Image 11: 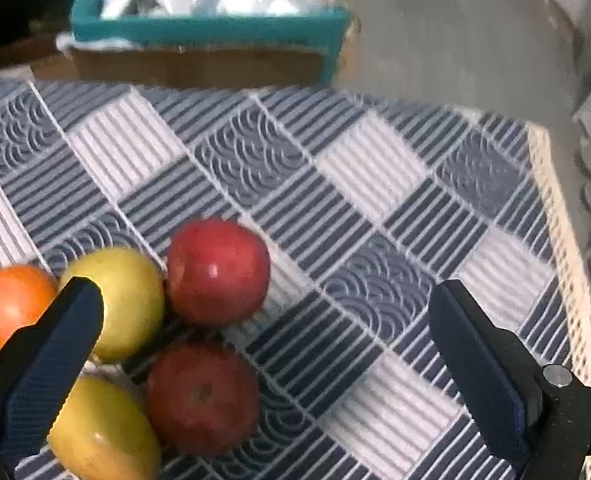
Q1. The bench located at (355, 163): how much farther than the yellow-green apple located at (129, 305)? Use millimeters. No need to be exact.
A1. 122 mm

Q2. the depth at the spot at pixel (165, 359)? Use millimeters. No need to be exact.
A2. 236 mm

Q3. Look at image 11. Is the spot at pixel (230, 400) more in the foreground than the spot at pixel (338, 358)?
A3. yes

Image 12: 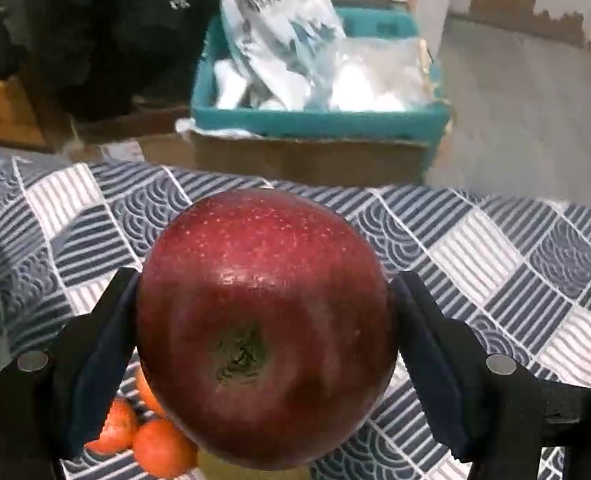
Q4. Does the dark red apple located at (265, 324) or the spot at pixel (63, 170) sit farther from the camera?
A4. the spot at pixel (63, 170)

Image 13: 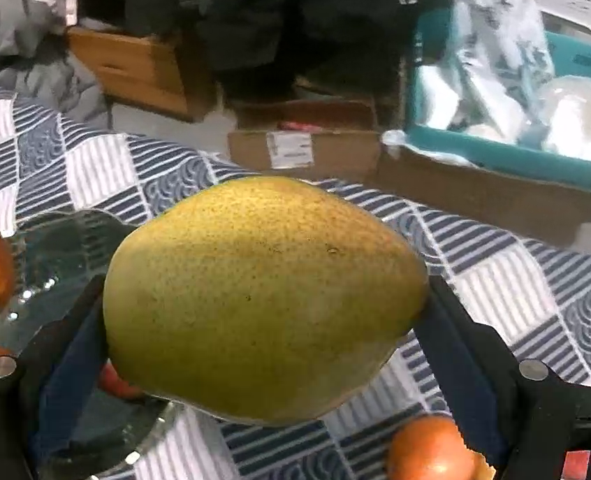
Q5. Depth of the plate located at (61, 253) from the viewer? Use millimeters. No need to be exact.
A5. 375 mm

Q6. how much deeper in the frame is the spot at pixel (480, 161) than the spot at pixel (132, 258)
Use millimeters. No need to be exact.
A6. 380 mm

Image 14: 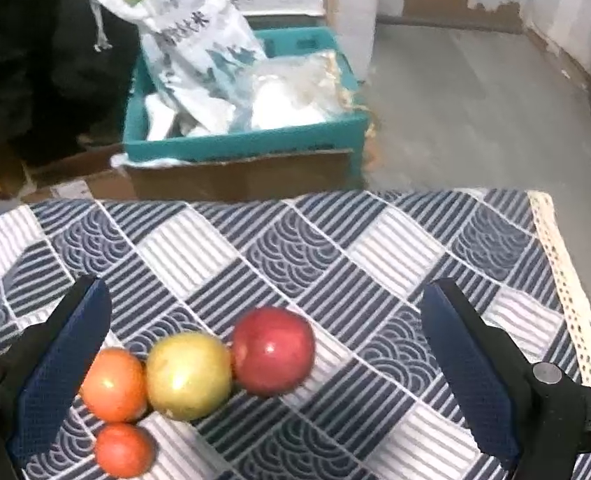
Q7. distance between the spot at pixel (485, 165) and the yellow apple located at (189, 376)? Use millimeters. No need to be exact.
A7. 1006 mm

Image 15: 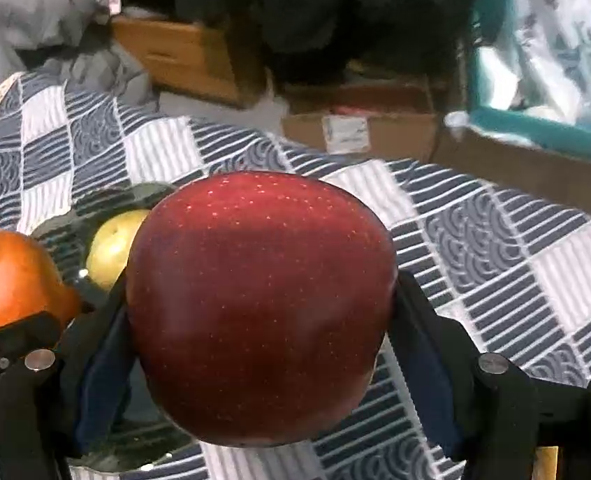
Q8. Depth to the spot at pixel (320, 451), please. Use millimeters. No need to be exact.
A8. 258 mm

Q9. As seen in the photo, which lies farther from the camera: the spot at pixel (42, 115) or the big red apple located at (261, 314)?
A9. the spot at pixel (42, 115)

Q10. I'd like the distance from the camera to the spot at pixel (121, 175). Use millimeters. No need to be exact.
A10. 403 mm

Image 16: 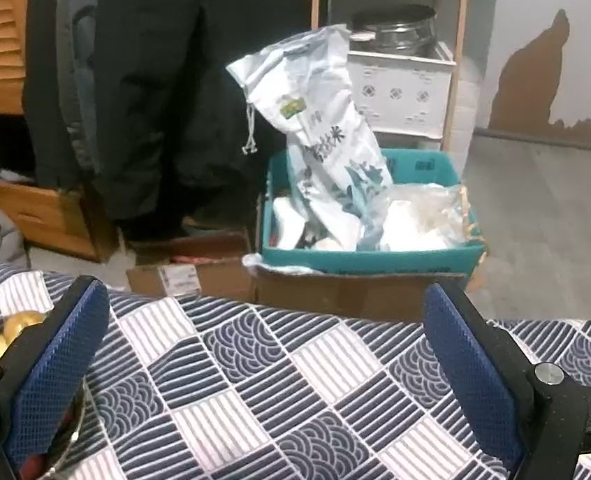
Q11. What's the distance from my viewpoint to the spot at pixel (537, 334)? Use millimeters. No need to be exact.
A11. 469 mm

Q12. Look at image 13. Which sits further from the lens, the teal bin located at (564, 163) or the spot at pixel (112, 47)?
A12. the spot at pixel (112, 47)

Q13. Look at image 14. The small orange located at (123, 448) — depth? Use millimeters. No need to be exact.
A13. 276 mm

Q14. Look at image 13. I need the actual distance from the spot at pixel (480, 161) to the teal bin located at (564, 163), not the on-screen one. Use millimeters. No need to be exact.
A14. 111 mm

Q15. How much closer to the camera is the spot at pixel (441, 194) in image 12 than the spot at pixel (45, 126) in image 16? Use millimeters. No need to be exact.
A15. 267 mm

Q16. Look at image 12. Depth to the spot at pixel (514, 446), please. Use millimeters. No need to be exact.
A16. 60 mm

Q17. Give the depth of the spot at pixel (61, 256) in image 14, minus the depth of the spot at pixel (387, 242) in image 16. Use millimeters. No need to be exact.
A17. -261 mm

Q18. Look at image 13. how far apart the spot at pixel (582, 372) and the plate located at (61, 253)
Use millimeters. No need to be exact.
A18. 493 mm

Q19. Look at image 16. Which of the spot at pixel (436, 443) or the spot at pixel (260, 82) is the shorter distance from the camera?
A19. the spot at pixel (436, 443)

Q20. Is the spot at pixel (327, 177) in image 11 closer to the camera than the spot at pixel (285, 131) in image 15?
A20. yes

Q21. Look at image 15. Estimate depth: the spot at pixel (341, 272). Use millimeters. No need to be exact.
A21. 87 mm

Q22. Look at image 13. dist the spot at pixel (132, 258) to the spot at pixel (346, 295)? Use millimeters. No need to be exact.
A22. 51 mm

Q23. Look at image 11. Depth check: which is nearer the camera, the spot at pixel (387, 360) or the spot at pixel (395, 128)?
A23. the spot at pixel (387, 360)

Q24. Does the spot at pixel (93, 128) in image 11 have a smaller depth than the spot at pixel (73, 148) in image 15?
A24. yes

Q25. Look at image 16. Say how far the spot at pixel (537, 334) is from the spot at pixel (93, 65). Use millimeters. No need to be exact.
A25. 733 mm

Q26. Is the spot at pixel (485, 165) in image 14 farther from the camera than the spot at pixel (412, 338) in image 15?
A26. yes

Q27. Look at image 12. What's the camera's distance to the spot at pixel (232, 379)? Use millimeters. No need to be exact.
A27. 90 mm

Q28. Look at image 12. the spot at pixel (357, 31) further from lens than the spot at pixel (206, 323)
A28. yes

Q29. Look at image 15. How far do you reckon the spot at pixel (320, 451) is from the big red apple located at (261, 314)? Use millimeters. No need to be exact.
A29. 216 mm

